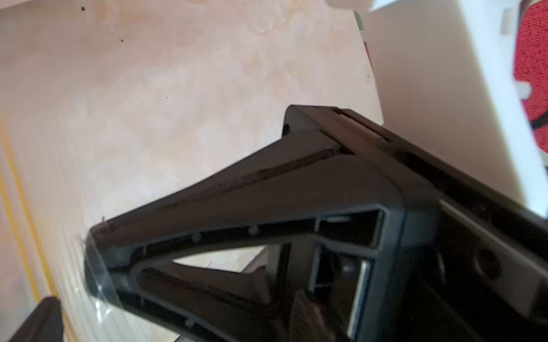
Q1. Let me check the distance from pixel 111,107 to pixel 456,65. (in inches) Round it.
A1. The distance is about 9 in.

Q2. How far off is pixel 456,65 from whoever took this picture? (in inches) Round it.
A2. 4 in, roughly.

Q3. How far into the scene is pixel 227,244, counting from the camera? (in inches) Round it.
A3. Around 4 in.

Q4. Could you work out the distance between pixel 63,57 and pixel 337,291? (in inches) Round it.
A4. It comes to 9 in.

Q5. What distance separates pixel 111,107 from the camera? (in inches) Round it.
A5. 11 in from the camera.

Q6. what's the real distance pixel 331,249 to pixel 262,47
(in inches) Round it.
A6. Roughly 13 in.

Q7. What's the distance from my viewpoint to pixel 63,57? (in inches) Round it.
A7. The camera is 9 in from pixel 63,57.

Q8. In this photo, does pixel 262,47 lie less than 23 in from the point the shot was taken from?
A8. Yes

